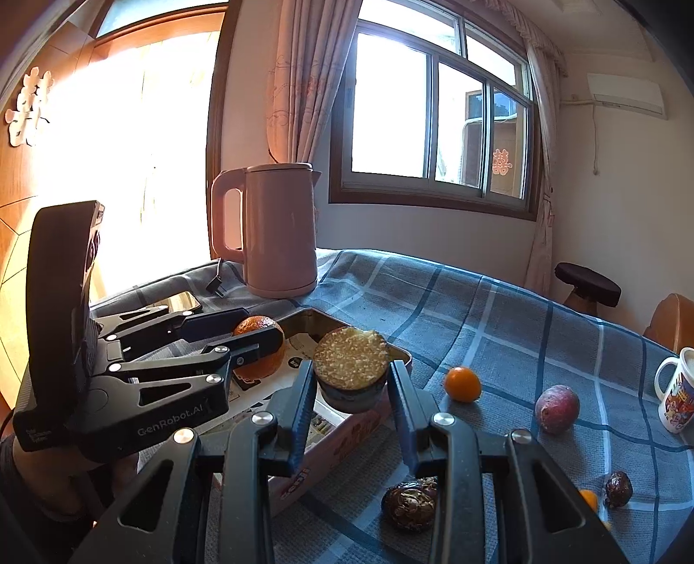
Question: Compute the depth of the purple passion fruit at (557, 409) in camera coordinates. In mm, please. No need to be exact.
Answer: approx. 181 millimeters

Question: What distance is there between the orange at (254, 324) and the spot at (146, 336)? In mm, please. No need to be exact.
Answer: approx. 79 millimeters

Question: Estimate, in the real 3D scene, the distance from the purple passion fruit at (557, 409) to the spot at (421, 123). In mm, please. No need to be exact.
Answer: approx. 1592 millimeters

Question: What's the depth to the orange at (254, 324)? In mm, please. No need to be exact.
Answer: approx. 177 millimeters

Question: Is it the spot at (421, 123) or the spot at (146, 336) that's farther from the camera?
Answer: the spot at (421, 123)

Question: Tell me how far into the scene the spot at (515, 336) sits, measured from the camera. In mm, please. No need to be exact.
Answer: approx. 339 millimeters

